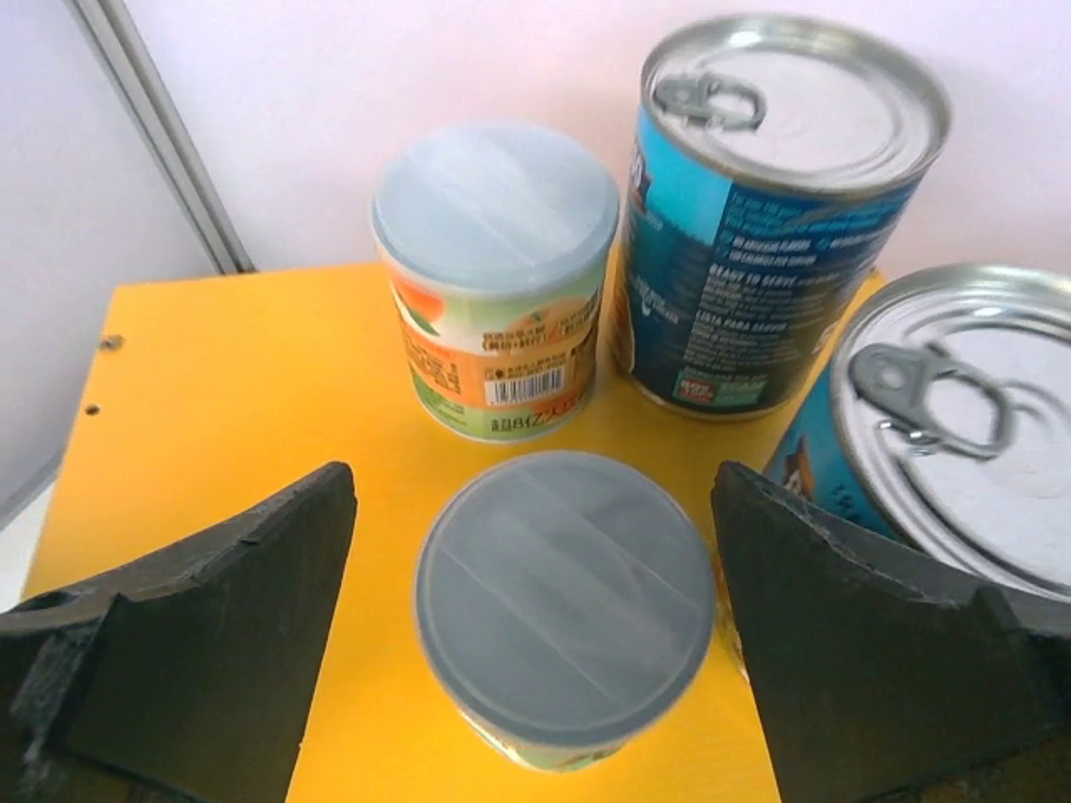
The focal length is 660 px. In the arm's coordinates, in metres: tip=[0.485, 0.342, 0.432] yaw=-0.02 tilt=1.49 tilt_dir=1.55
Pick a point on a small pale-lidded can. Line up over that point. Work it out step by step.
Small pale-lidded can: pixel (566, 581)
Going straight down, the gripper lands at: (532, 494)
Error right in the picture ≈ 0.008 m
Error up in the picture ≈ -0.022 m
Picture right, in the arm's axes = (cos(yaw), sin(yaw)) = (cos(-0.02), sin(-0.02)) = (1.000, -0.020)
Picture up, in the arm's axes = (-sin(yaw), cos(yaw)) = (0.020, 1.000)
Move = error right · picture right + error up · picture up = 0.008 · (1.000, -0.020) + (-0.022) · (0.020, 1.000) = (0.008, -0.022) m
Goal = tip + move = (0.485, 0.342) + (0.008, -0.022) = (0.493, 0.320) m
Distance to move = √(0.008² + (-0.022)²) = 0.023 m
Lined up before the move (within 0.02 m)? 0.023 ≥ 0.02, so no
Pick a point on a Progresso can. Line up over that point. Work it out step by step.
Progresso can: pixel (790, 132)
Going straight down, the gripper lands at: (532, 494)
Error right in the picture ≈ 0.071 m
Error up in the picture ≈ 0.091 m
Picture right, in the arm's axes = (cos(yaw), sin(yaw)) = (cos(-0.02), sin(-0.02)) = (1.000, -0.020)
Picture up, in the arm's axes = (-sin(yaw), cos(yaw)) = (0.020, 1.000)
Move = error right · picture right + error up · picture up = 0.071 · (1.000, -0.020) + 0.091 · (0.020, 1.000) = (0.073, 0.090) m
Goal = tip + move = (0.485, 0.342) + (0.073, 0.090) = (0.558, 0.432) m
Distance to move = √(0.073² + 0.090²) = 0.116 m
Lined up before the move (within 0.02 m)? 0.116 ≥ 0.02, so no
